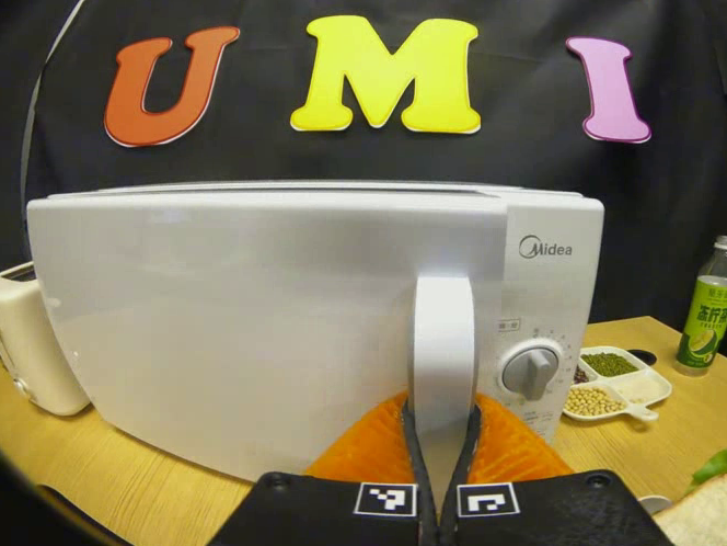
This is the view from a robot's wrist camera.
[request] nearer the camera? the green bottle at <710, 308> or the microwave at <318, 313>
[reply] Of the green bottle at <710, 308> and the microwave at <318, 313>, the camera is closer to the microwave.
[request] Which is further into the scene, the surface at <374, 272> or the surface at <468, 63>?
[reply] In terms of distance to the camera, between the surface at <374, 272> and the surface at <468, 63> the larger belongs to the surface at <468, 63>.
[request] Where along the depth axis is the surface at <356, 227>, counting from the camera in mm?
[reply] The distance from the camera to the surface at <356, 227> is 135 mm.
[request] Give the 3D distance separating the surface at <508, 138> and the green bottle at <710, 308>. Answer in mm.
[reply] From the surface at <508, 138> to the green bottle at <710, 308> it is 445 mm.
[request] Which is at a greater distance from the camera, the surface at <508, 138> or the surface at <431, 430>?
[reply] Between the surface at <508, 138> and the surface at <431, 430>, the object deeper in the scene is the surface at <508, 138>.
